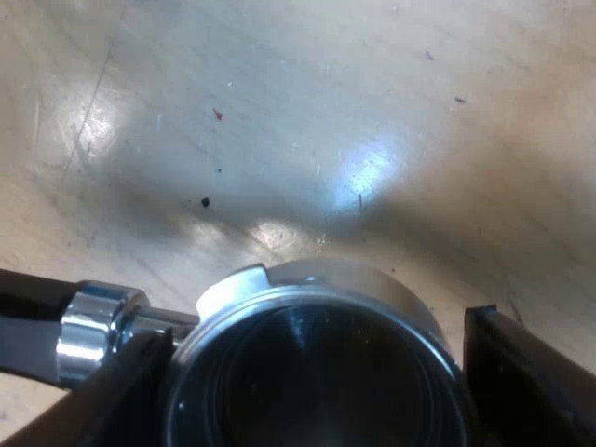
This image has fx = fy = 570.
Work out how far the point at 205,197 is from the camera's viewpoint. In inches, please. -> 10.0 inches
am i right that the point at 170,384 is further from camera than the point at 188,84
Write 1 for yes and 0 for no. -> 0
Work out how far the point at 164,179 is from the camera's viewpoint. In inches, please. -> 10.1 inches
